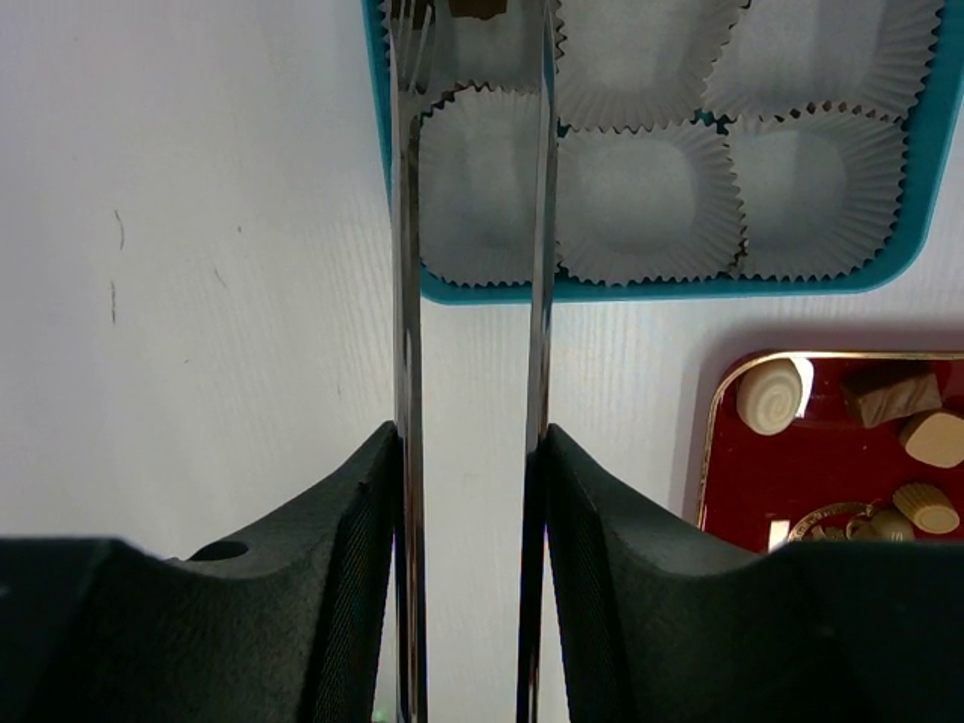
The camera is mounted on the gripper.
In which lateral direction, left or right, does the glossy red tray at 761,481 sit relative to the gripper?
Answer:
Right.
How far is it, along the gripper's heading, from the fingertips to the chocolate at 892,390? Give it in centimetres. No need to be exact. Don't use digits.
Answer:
Seven centimetres.
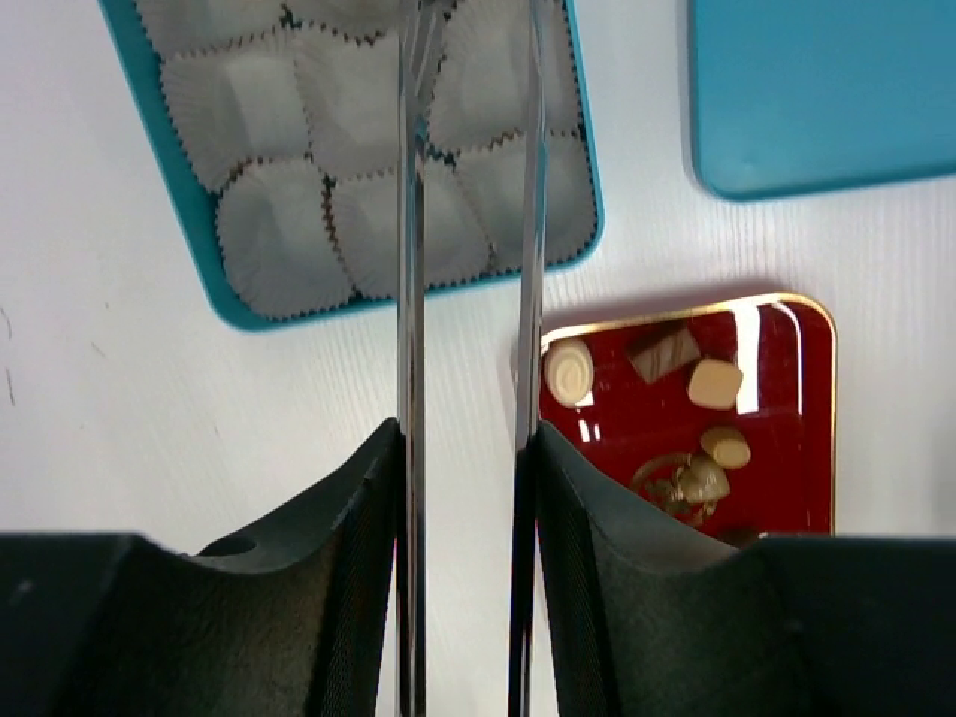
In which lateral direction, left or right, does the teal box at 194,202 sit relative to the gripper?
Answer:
Left.
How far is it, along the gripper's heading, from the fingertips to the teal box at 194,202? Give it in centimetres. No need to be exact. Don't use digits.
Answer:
Fifteen centimetres.
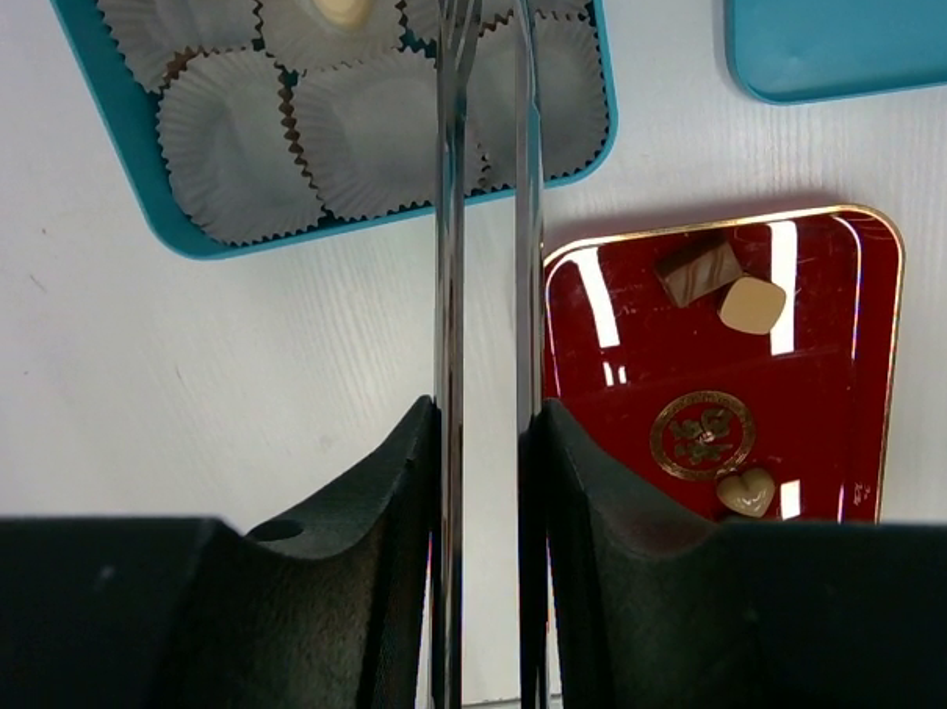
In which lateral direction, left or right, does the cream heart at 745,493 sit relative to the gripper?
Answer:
Right.
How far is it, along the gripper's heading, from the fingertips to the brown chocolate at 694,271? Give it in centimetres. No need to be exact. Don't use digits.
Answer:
Twelve centimetres.
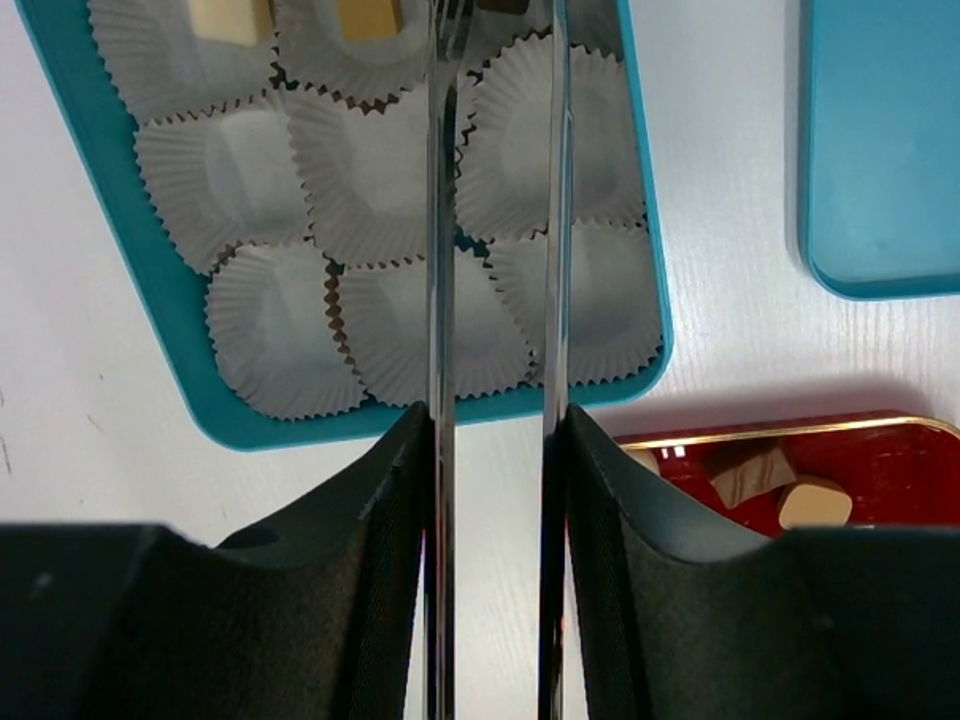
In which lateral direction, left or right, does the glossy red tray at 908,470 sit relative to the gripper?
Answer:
Right.
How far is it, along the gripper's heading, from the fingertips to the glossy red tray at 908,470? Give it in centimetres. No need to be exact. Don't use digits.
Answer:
Four centimetres.
